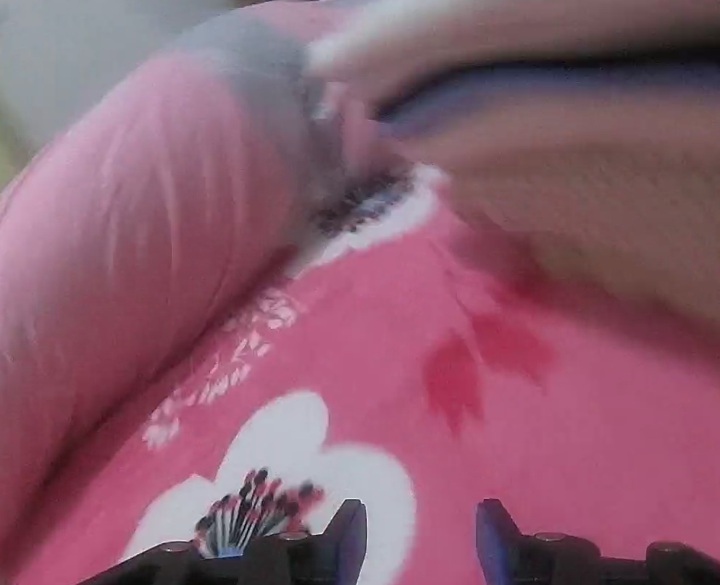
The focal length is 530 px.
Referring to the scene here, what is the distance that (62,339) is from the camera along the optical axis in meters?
0.403

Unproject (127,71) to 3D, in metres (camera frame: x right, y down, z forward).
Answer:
(-0.968, -0.948, 1.977)

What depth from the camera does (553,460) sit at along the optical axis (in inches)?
8.10

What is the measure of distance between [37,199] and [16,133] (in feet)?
6.137

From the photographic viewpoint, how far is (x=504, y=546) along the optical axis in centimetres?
9.5

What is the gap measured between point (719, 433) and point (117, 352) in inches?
17.74

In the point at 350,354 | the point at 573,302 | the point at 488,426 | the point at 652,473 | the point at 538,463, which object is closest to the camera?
the point at 652,473

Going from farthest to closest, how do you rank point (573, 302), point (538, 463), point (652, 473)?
point (573, 302), point (538, 463), point (652, 473)

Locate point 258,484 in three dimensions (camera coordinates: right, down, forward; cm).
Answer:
(-6.0, 10.8, 29.3)

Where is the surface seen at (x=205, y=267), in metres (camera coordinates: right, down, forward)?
(-0.141, -0.026, 0.484)

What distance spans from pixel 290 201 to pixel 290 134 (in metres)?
0.068

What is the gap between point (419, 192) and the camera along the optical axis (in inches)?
20.17

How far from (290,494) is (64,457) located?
1.038 ft

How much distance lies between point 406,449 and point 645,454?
11.6cm

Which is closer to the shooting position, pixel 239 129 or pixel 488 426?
pixel 488 426

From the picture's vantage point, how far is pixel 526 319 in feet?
0.943

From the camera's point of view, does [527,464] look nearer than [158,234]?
Yes

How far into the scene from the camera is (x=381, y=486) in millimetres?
245

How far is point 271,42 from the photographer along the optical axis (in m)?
0.519

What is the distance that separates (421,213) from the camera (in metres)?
0.467

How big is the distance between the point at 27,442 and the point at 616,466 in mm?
458

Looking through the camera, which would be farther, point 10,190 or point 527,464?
point 10,190

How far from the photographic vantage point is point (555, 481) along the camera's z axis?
0.643ft
